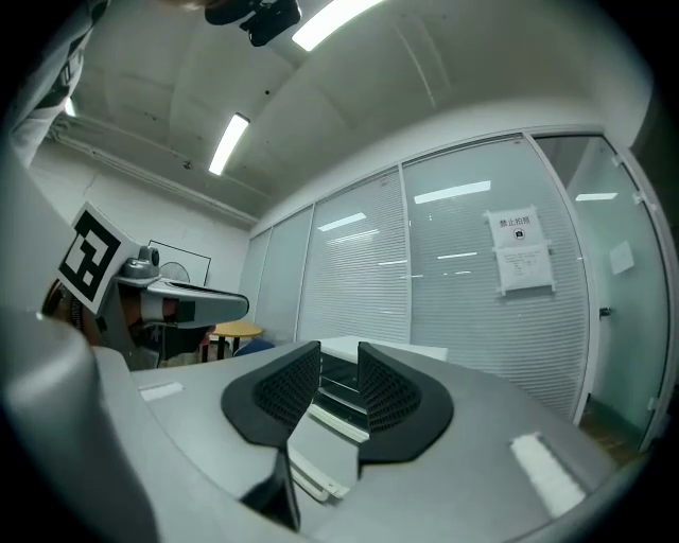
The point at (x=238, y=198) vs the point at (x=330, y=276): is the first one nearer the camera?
No.
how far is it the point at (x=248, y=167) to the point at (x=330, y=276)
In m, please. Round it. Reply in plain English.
3.1m or so.
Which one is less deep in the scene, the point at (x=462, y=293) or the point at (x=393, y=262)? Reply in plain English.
The point at (x=462, y=293).
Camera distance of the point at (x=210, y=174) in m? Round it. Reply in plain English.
About 2.6m from the camera.
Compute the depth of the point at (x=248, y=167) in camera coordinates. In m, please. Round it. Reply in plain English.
Its depth is about 2.8m.
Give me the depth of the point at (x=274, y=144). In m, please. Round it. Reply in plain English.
It's 2.3m away.
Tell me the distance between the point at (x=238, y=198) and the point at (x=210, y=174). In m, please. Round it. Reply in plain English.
Just about 0.8m.
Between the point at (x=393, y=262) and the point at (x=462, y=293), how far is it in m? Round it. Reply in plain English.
approx 0.5m
